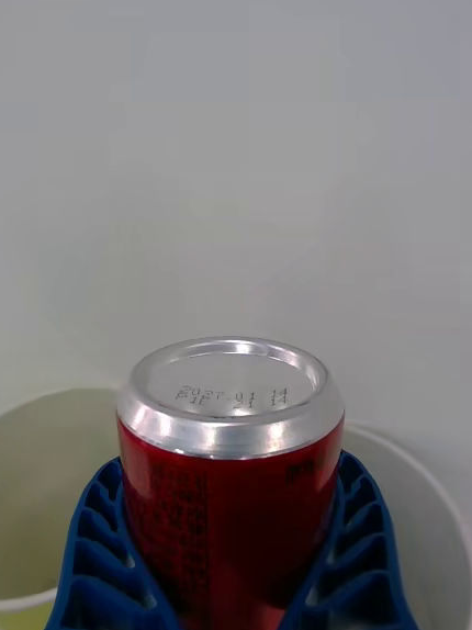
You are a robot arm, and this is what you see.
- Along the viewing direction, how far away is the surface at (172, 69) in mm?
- Somewhere near 288 mm.
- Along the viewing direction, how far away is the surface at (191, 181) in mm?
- Somewhere near 309 mm.
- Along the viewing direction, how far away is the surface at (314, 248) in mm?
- Somewhere near 301 mm.
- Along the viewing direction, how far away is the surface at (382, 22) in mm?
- Somewhere near 243 mm.
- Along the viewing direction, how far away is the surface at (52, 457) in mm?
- Somewhere near 443 mm.
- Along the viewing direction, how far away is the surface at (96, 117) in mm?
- Somewhere near 317 mm.
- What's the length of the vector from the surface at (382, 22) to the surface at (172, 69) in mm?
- Looks like 133 mm.
